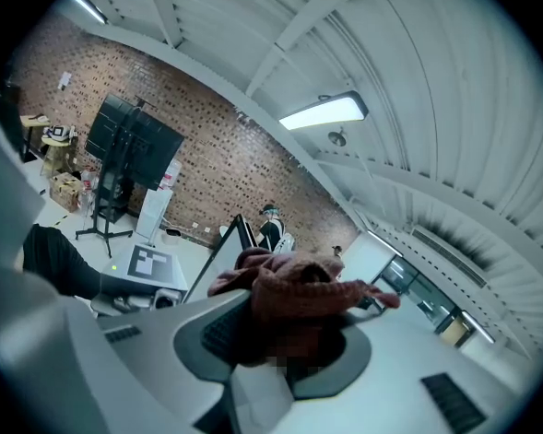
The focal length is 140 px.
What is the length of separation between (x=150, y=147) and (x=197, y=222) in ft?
4.841

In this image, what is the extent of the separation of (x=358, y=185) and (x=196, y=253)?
3.282 meters

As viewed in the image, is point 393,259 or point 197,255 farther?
point 393,259

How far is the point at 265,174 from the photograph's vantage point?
91.87 inches

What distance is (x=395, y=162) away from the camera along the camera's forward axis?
1.202 meters

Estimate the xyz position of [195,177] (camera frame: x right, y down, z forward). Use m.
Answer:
(-1.164, -0.617, 1.975)

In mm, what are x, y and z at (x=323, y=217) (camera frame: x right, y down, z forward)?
(1244, -4, 3255)

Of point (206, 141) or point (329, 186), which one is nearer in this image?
point (206, 141)

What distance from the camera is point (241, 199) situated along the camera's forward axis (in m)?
2.396

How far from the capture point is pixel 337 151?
2.002 m

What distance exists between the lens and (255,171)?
225.1cm

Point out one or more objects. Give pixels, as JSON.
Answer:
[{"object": "cloth", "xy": [294, 297]}]

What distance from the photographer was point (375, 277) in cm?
337.5

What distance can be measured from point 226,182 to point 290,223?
157.4 cm

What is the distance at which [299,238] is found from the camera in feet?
10.835

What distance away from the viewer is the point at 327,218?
3.345m

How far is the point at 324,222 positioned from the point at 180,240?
320.2 cm
